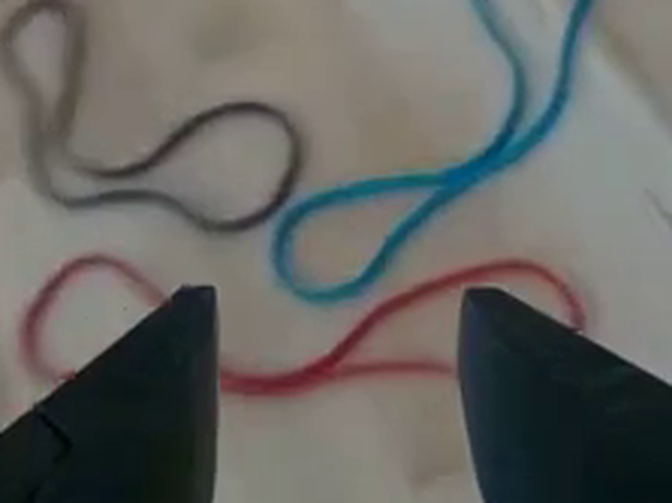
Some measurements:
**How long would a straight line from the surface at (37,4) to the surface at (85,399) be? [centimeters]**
They're about 27 centimeters apart.

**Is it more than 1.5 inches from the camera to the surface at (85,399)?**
Yep

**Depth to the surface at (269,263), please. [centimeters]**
Approximately 25 centimeters.

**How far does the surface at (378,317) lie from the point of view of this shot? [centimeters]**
That's 23 centimeters.

